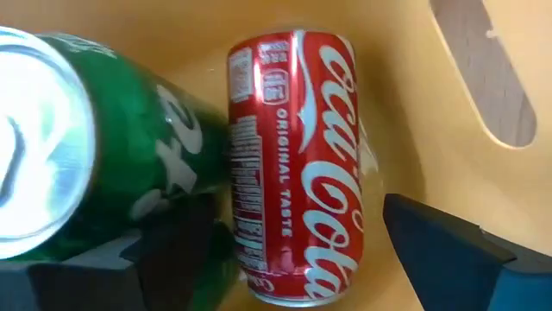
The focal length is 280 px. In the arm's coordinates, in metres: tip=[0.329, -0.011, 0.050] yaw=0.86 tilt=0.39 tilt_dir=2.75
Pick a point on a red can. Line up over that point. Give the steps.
Red can: pixel (297, 164)
Spot straight below the gripper: (303, 206)
Error right in the image ≈ -0.002 m
Error up in the image ≈ 0.016 m
Image right, in the arm's axes = (cos(yaw), sin(yaw)) = (cos(0.86), sin(0.86)) = (0.652, 0.758)
Image up, in the arm's axes = (-sin(yaw), cos(yaw)) = (-0.758, 0.652)
Move = error right × image right + error up × image up = -0.002 × (0.652, 0.758) + 0.016 × (-0.758, 0.652) = (-0.013, 0.009) m
Target = tip + move = (0.329, -0.011) + (-0.013, 0.009) = (0.316, -0.002) m
Length of the move = √((-0.013)² + 0.009²) = 0.016 m
Lined up to begin with (within 0.02 m)? 0.016 < 0.02, so yes
